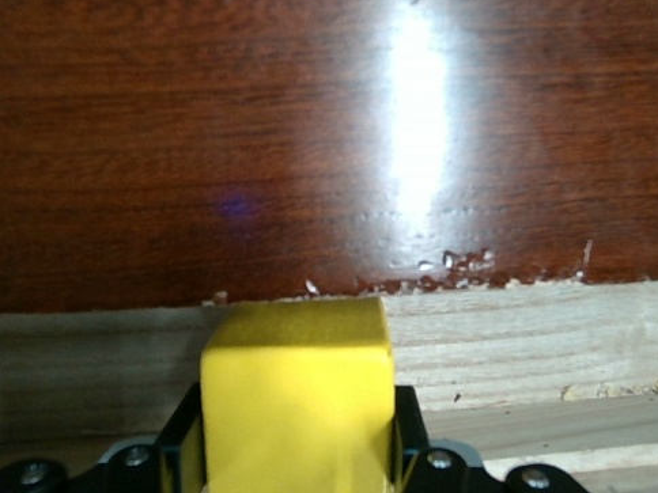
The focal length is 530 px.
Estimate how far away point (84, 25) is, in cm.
11.1
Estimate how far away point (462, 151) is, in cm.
12.4
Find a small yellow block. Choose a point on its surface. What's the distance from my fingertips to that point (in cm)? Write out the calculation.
Where the fingertips would meet: pixel (306, 414), depth ~ 16.4 cm
Small yellow block: pixel (297, 374), depth ~ 13.3 cm
Ahead = object depth - fingertip depth = 13.3 - 16.4 = -3.1 cm
Right of the fingertips ~ 0.0 cm
Down from the fingertips ~ -2.1 cm
Distance = sqrt(ahead**2 + right**2 + down**2) = sqrt((-3.1)**2 + 0.0**2 + (-2.1)**2) = 3.7 cm
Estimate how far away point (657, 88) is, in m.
0.129
